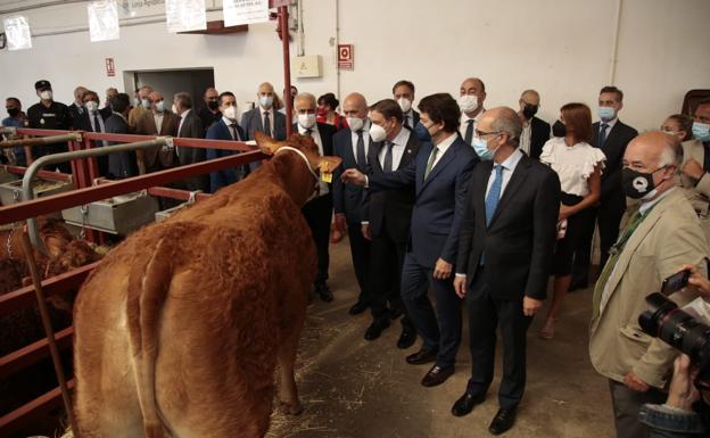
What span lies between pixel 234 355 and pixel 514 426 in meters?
1.90

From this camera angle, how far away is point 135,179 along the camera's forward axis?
7.39 ft

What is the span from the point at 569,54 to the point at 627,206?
178 cm

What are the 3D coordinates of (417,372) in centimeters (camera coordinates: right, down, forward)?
(42, 105, 329)

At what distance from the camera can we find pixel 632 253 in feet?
6.30

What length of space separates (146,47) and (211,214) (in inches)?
335

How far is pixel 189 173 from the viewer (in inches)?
103

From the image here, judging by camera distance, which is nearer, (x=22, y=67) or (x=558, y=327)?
(x=558, y=327)

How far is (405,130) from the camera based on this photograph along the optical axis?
353cm

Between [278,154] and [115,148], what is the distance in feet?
3.21

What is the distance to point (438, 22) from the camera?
19.8 feet

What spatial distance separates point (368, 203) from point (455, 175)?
3.35 ft

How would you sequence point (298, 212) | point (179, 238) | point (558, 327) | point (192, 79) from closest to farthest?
point (179, 238), point (298, 212), point (558, 327), point (192, 79)

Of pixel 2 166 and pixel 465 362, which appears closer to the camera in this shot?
pixel 465 362

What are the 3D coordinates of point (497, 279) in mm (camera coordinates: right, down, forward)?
(760, 321, 2561)

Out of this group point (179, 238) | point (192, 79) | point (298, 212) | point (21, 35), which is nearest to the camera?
point (179, 238)

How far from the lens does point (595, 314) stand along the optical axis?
2186mm

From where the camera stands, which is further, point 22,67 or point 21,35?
point 22,67

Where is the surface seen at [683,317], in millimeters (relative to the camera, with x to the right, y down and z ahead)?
(1012, 305, 1483)

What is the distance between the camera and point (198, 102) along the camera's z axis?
1191 cm

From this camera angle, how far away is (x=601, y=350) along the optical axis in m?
2.06

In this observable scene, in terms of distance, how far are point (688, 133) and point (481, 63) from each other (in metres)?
2.42

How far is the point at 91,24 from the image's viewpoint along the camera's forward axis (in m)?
4.24
